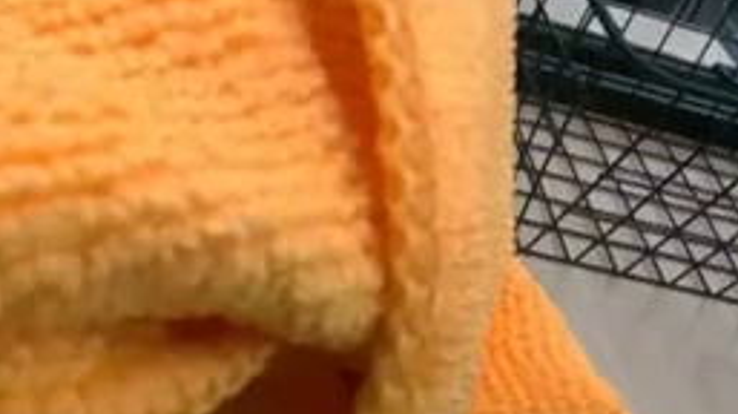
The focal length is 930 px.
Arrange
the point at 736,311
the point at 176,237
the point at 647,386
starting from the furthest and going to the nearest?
the point at 736,311, the point at 647,386, the point at 176,237

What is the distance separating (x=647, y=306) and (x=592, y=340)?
5.4 cm

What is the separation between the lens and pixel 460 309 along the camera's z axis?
75mm

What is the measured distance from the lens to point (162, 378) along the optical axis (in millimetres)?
70

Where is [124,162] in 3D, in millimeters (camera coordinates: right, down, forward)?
(-18, -3, 66)

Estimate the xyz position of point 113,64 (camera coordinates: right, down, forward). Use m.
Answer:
(-0.019, -0.011, 0.070)

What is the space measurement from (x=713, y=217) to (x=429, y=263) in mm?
565

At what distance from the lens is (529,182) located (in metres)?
0.548

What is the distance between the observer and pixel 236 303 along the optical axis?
0.070 metres

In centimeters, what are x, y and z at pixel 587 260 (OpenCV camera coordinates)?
(11.0, 2.9, 51.6)

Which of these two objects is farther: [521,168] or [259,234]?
[521,168]

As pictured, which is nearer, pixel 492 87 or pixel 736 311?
pixel 492 87

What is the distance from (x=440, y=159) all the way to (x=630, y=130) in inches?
23.54

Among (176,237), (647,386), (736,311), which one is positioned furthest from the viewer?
(736,311)

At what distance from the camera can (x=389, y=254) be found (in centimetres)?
7.3

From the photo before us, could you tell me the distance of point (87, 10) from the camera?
0.070 meters

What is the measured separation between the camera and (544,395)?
111 millimetres

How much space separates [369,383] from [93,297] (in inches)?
0.89

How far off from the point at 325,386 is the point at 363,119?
0.022 m

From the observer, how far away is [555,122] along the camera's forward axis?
61.7 centimetres

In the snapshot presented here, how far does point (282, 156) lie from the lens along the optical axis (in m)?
0.072

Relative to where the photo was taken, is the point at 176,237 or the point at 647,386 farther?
the point at 647,386
